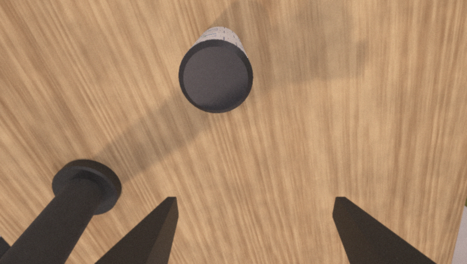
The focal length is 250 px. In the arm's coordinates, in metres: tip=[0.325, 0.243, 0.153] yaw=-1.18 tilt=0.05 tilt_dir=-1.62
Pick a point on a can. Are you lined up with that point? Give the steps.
Can: at (216, 72)
Spot straight below the gripper: (239, 101)
Offset right in the picture: about -0.023 m
Offset up in the picture: about 0.069 m
Picture right, in the arm's axes = (cos(yaw), sin(yaw)) = (cos(-1.18), sin(-1.18)) = (0.381, -0.925)
Picture up, in the arm's axes = (-sin(yaw), cos(yaw)) = (0.925, 0.381)
Move = offset right * picture right + offset up * picture up = -0.023 * (0.381, -0.925) + 0.069 * (0.925, 0.381) = (0.055, 0.048) m
Target = tip + move = (0.325, 0.243) + (0.055, 0.048) = (0.380, 0.291) m
Distance to move = sqrt(0.055^2 + 0.048^2) = 0.073 m
Lined up (within 0.02 m)? 0.073 >= 0.02, so no
